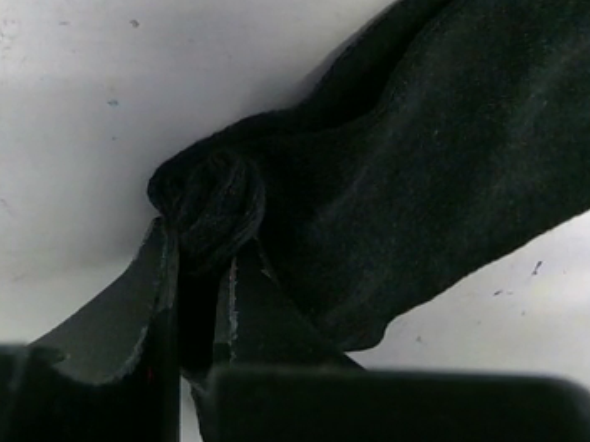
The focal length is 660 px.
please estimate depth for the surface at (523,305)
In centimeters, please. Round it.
24 cm

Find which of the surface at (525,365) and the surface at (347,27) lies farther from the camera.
The surface at (525,365)

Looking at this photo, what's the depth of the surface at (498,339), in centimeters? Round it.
25 cm

